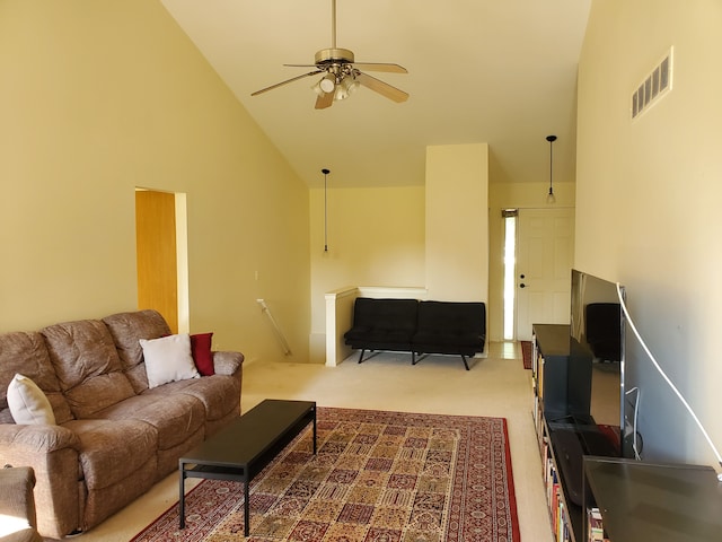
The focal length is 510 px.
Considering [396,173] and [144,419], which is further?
[396,173]

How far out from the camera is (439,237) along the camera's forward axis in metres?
6.29

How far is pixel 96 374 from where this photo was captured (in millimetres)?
3291

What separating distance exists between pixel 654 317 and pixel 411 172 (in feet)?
17.0

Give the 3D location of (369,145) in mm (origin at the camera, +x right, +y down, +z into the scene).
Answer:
(105, -1567, 6344)

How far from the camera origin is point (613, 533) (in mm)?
1180

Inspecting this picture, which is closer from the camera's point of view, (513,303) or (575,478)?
(575,478)

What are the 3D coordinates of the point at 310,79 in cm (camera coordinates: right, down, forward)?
(-51, -196, 522)

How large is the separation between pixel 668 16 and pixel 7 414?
3550 mm

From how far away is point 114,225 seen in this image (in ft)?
12.9

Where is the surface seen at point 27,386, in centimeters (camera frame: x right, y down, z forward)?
(-165, 57, 252)

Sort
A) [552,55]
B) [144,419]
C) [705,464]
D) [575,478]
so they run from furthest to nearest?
[552,55] → [144,419] → [575,478] → [705,464]

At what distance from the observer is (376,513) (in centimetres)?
257

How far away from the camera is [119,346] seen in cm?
362

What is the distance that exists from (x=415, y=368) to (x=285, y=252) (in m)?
2.47

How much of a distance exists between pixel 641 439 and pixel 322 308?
19.9 feet

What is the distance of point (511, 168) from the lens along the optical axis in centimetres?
682

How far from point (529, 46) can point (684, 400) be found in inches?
146

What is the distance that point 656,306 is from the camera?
2107 millimetres

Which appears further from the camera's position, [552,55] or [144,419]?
[552,55]

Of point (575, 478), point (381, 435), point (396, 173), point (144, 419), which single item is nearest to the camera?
point (575, 478)

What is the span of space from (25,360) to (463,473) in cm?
258

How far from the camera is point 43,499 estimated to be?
7.36 feet
